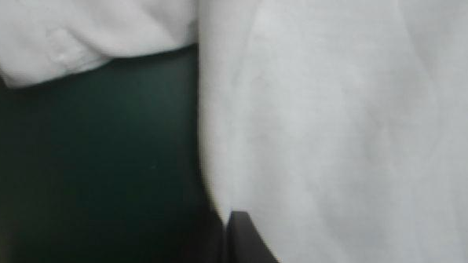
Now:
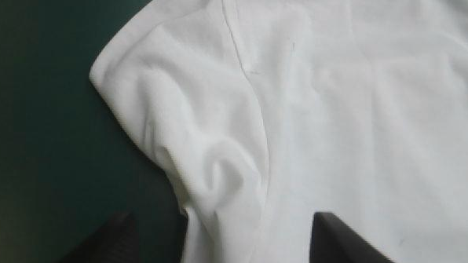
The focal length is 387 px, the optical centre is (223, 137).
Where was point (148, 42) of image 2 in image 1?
out of view
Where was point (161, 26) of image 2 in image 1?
out of view
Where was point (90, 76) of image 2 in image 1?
out of view
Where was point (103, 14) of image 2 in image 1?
out of view
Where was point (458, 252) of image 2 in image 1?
out of view
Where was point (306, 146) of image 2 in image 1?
out of view
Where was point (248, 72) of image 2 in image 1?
out of view
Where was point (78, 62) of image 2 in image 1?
out of view
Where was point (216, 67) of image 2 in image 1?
out of view
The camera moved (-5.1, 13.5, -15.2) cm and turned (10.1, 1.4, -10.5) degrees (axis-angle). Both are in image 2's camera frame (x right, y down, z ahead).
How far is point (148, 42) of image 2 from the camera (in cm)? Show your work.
Match in image 1: out of view, so can't triangulate
Estimated depth ≈ 22.1 cm
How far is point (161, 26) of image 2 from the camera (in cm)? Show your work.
Match in image 1: out of view, so can't triangulate
Estimated depth ≈ 22.5 cm
